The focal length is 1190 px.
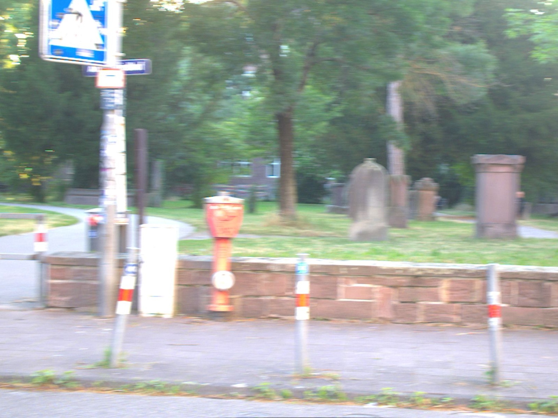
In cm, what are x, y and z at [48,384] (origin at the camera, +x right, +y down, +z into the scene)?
(-173, 131, 903)

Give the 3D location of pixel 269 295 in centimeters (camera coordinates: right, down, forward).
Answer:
(-10, 88, 1228)

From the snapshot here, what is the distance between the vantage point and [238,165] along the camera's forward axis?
5828cm

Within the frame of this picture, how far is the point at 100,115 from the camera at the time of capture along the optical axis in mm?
53150

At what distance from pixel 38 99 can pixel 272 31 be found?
28.2 meters

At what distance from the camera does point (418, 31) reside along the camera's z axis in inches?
1086

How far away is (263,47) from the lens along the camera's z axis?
29.5 meters

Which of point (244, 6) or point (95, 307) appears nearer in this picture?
point (95, 307)

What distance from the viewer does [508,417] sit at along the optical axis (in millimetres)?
8657

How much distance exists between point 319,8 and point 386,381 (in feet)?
59.0

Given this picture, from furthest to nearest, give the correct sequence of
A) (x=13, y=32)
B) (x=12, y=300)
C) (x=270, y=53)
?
1. (x=13, y=32)
2. (x=270, y=53)
3. (x=12, y=300)

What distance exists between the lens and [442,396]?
898 centimetres

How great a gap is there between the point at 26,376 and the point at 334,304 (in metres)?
3.82

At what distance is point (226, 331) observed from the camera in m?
11.9

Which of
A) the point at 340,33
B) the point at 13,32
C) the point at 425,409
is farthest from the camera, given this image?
the point at 13,32

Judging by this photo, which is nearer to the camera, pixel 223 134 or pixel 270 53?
pixel 270 53

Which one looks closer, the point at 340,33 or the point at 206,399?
the point at 206,399

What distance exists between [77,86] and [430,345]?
1828 inches

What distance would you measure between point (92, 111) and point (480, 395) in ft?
148

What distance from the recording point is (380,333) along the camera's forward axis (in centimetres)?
1188

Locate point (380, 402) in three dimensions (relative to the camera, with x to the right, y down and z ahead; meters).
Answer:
(0.75, 1.42, 8.81)

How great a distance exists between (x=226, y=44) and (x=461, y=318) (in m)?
17.2

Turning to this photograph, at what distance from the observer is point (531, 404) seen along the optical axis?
29.0 ft
